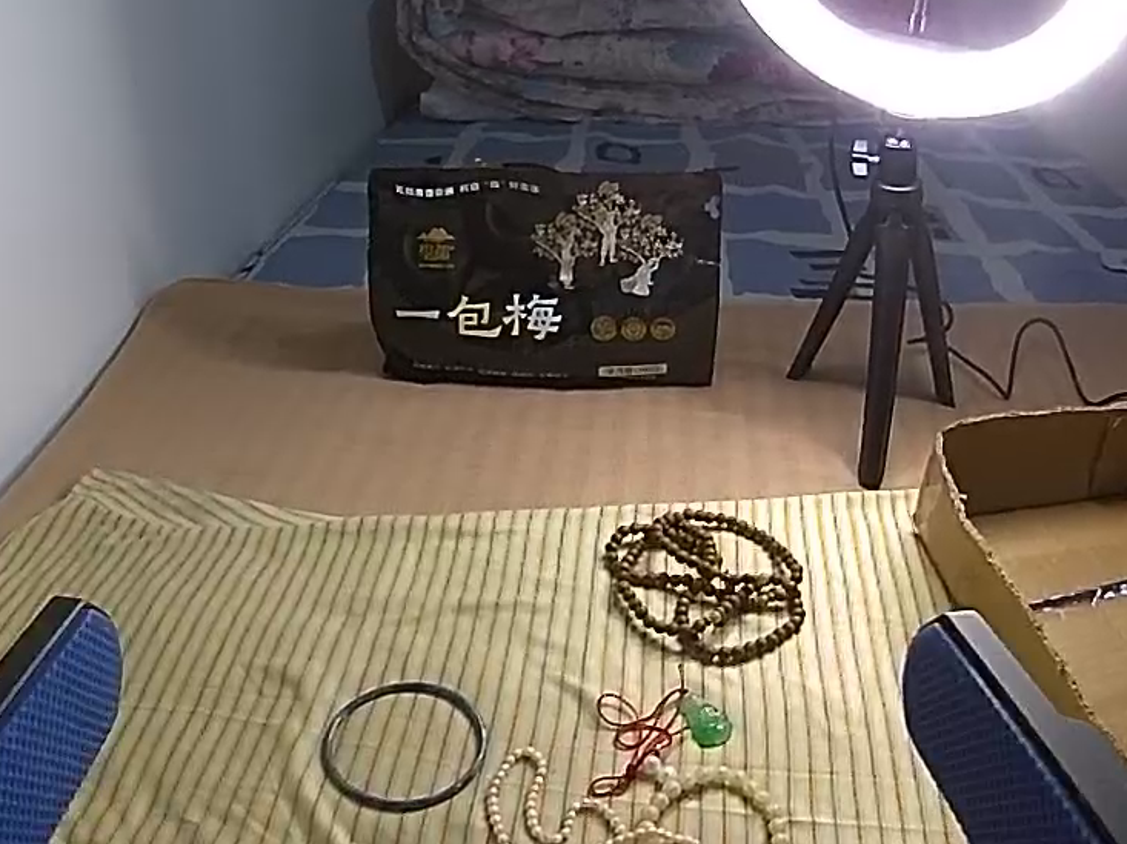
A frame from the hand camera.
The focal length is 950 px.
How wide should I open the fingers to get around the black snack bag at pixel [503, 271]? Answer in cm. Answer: 14.6 cm
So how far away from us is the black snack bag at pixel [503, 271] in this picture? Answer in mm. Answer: 632 mm
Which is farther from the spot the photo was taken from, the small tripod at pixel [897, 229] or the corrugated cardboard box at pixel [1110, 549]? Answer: the small tripod
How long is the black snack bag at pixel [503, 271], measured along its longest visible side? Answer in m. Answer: 0.235 m
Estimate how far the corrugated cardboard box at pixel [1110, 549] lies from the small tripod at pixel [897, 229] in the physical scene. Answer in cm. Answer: 22.8 cm
